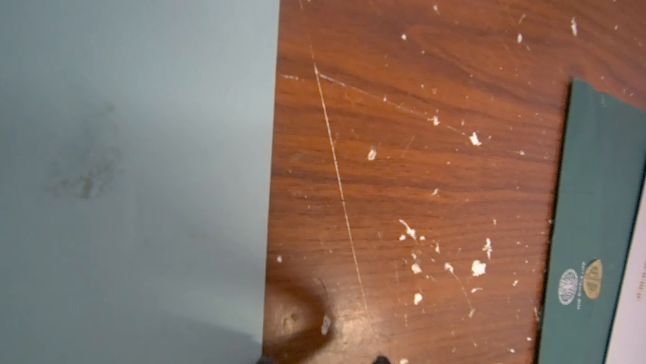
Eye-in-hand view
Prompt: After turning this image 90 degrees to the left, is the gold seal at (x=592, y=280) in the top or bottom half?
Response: Top

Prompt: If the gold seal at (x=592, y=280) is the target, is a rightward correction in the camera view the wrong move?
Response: No

